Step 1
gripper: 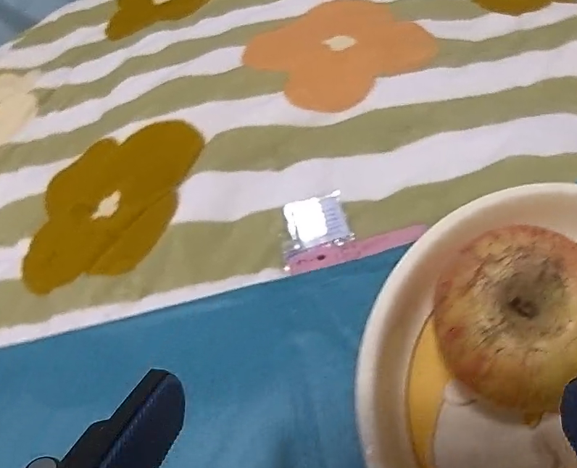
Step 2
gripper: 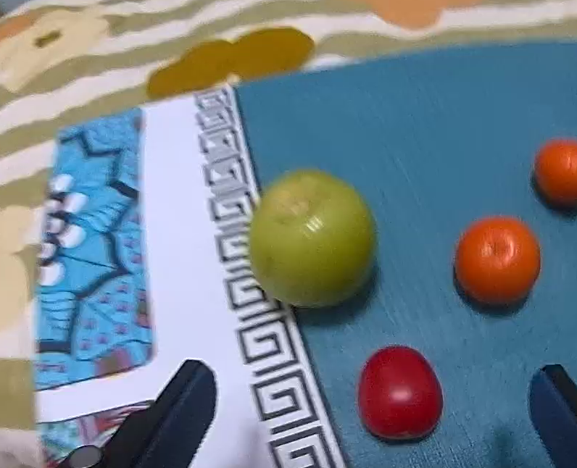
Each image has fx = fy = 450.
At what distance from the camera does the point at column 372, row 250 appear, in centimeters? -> 17.0
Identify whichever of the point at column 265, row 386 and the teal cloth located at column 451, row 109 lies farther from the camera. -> teal cloth located at column 451, row 109
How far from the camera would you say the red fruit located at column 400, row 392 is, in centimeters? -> 14.0
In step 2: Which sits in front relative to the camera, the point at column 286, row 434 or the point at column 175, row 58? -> point at column 286, row 434
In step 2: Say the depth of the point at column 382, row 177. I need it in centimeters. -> 22.6
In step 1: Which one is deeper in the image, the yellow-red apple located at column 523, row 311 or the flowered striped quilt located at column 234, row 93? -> flowered striped quilt
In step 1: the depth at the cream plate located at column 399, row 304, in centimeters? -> 17.5
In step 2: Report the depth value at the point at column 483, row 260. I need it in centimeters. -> 16.2
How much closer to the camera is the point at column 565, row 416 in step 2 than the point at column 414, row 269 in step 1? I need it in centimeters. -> 10.3
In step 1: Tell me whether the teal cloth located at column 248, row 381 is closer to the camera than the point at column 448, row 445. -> no
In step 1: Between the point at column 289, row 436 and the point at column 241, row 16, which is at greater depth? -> point at column 241, row 16
